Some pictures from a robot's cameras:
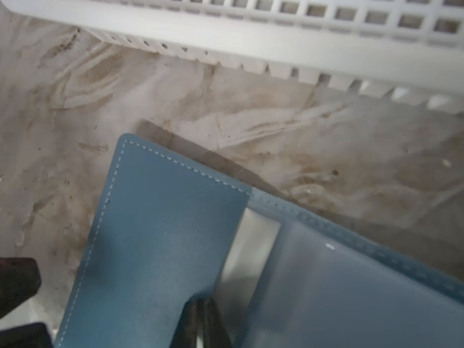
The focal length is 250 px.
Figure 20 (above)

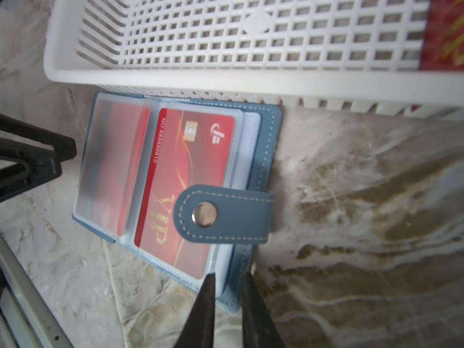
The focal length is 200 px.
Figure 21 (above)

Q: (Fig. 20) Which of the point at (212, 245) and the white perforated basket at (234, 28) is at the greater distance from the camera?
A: the point at (212, 245)
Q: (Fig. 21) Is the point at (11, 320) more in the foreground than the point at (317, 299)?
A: no
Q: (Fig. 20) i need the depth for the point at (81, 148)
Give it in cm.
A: 11.8cm
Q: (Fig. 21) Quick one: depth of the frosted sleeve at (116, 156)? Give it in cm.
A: 13.8cm
